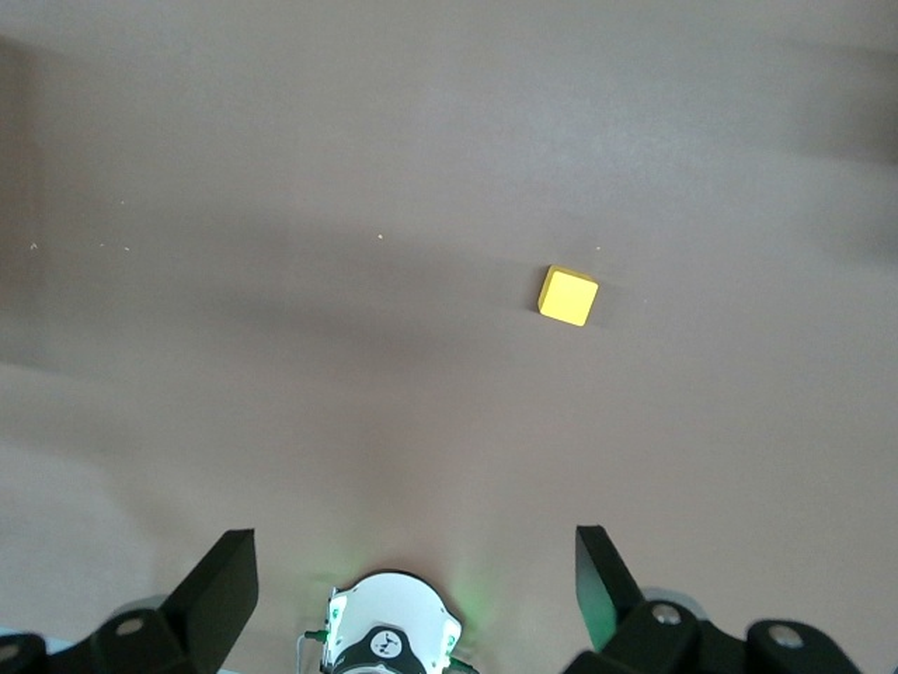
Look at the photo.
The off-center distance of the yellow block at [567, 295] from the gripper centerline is 14 cm right.
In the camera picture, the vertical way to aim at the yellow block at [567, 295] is up.
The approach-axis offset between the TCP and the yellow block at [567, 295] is 42 cm.
